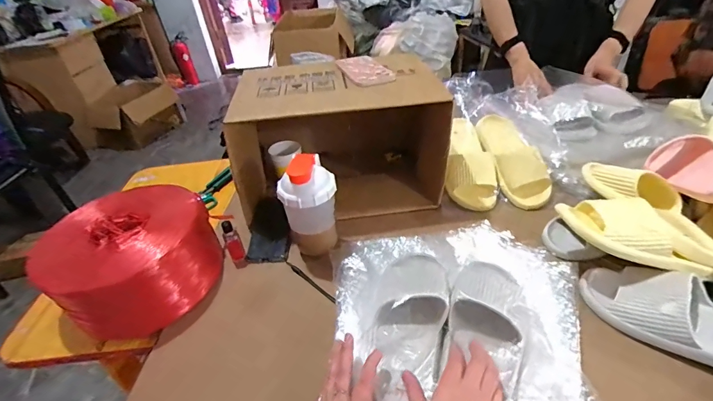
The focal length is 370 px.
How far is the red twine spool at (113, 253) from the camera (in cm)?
64.7
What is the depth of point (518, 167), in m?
0.80
